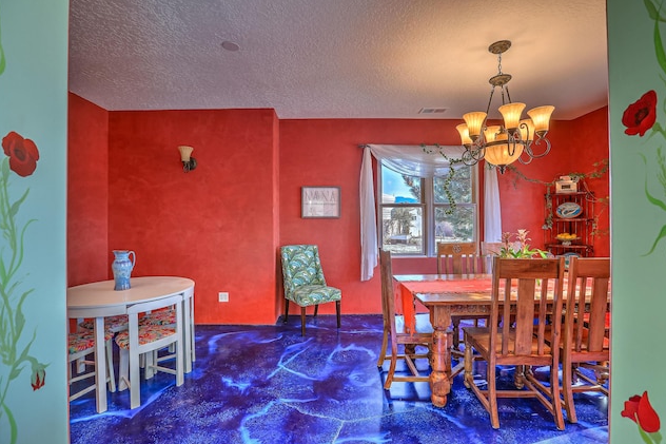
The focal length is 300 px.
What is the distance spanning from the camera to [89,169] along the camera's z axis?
330 cm

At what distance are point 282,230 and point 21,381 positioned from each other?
3282 millimetres

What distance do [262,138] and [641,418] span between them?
3.56 m

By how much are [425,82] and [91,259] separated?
3.99m

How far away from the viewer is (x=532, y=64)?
103 inches

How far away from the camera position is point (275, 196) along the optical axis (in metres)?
3.73

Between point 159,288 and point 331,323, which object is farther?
point 331,323

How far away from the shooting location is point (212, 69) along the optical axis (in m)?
2.65

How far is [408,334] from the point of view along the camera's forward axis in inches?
87.2

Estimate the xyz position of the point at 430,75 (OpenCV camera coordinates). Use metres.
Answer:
(0.90, -1.35, 2.77)

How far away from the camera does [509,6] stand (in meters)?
1.88

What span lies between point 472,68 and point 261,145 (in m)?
2.31

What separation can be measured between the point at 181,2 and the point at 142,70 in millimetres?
1074

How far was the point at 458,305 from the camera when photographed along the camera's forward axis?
77.9 inches

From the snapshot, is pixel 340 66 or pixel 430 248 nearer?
pixel 340 66

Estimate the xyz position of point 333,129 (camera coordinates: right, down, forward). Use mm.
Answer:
(7, -1218, 3949)

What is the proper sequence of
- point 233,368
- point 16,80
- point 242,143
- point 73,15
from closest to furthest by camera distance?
point 16,80
point 73,15
point 233,368
point 242,143

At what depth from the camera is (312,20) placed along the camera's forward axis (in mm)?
2024

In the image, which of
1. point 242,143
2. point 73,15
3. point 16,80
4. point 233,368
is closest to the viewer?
point 16,80

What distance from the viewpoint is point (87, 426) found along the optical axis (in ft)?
5.93

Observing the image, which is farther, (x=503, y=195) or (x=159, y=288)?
(x=503, y=195)

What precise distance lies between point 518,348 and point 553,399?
39 centimetres

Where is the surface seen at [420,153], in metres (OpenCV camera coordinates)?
(1.14, -0.89, 3.91)
